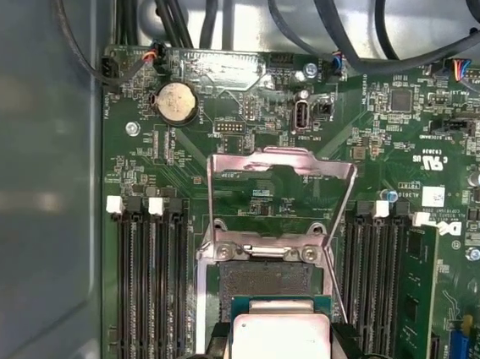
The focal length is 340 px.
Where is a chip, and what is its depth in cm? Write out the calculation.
Location: (400, 96)
Edge pixels: (401, 89), (401, 111)
Size in the image = 111 - 89 = 22 px
Actual size: about 1.3 cm
Distance = focal length * actual size / size in the image = 340 * 1.3 / 22 = 20.1 cm
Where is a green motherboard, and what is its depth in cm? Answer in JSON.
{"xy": [421, 137], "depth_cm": 19.1}
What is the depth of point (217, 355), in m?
0.12
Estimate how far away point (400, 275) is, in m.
0.19
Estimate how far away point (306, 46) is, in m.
0.14
